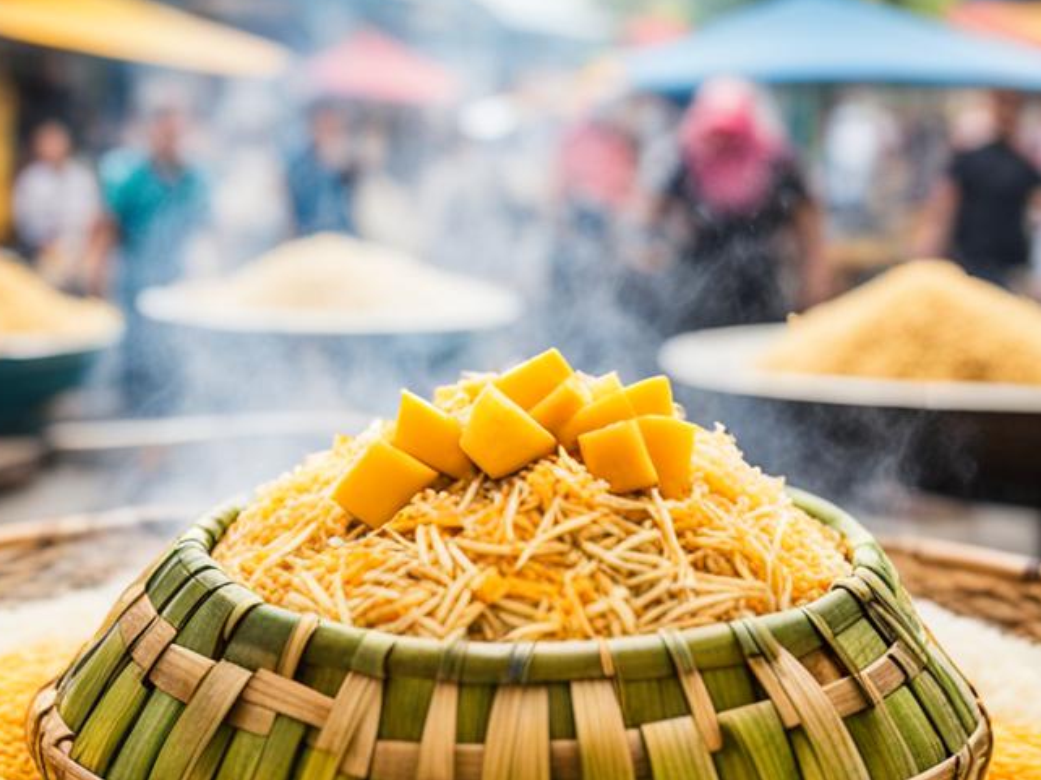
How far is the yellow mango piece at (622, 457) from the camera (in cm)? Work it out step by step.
Edges: (608, 425), (632, 494)
Actual size ≈ 7.0 cm
Size in pixels = sqrt((632 - 608)^2 + (494 - 425)^2) = 73 px
Focal length ≈ 1530 px
Distance = focal length * actual size / size in pixels = 1530 * 7.0 / 73 = 146.7 cm
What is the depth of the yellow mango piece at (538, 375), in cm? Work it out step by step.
Edges: (506, 397), (561, 354)
Actual size ≈ 7.2 cm
Size in pixels = sqrt((561 - 506)^2 + (397 - 354)^2) = 70 px
Distance = focal length * actual size / size in pixels = 1530 * 7.2 / 70 = 157.4 cm
